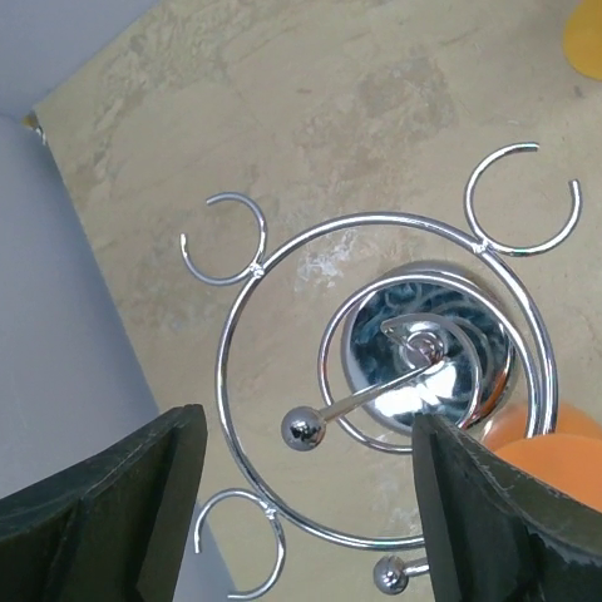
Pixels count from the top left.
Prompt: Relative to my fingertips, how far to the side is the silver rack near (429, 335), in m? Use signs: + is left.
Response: -0.087

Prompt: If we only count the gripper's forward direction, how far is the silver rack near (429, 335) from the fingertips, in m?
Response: 0.191

